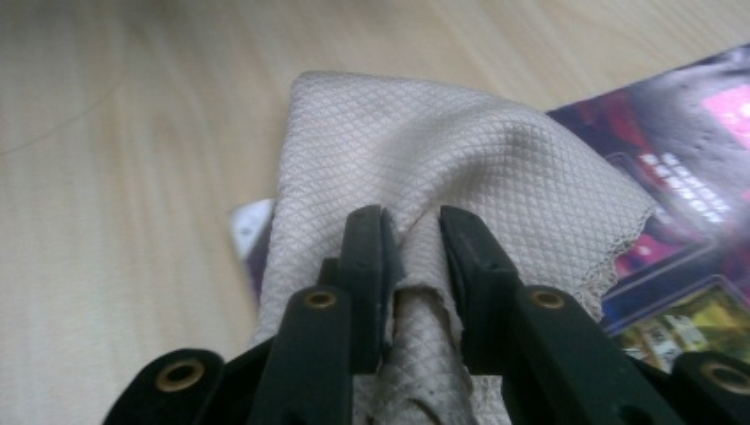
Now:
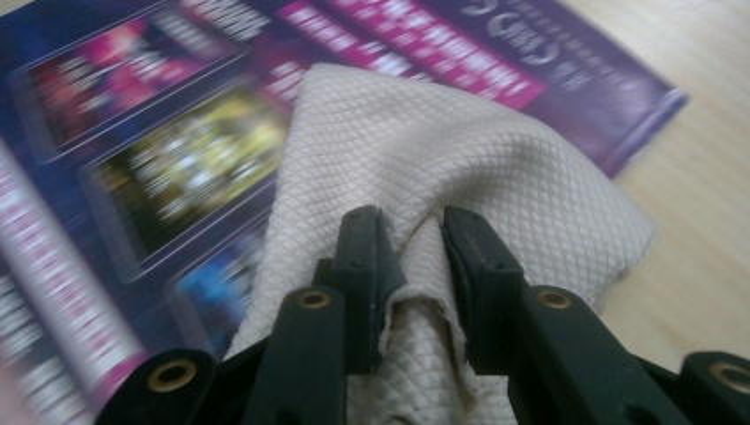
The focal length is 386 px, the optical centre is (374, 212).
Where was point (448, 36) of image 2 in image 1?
out of view
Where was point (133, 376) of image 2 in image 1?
on the gripper
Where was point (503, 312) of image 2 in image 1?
on the gripper
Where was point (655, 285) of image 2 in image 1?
out of view
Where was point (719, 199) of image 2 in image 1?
out of view
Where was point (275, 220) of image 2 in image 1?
moved
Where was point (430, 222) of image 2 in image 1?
moved
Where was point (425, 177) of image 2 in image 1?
moved
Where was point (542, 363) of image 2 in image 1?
on the gripper
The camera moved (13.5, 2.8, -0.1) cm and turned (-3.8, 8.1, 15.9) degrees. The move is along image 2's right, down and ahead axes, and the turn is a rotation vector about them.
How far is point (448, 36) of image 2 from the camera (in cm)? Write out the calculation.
In image 1: out of view, so can't triangulate
Depth ≈ 15.2 cm
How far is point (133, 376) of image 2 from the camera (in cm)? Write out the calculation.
In image 1: it moves with the camera, so can't triangulate
Depth ≈ 5.5 cm
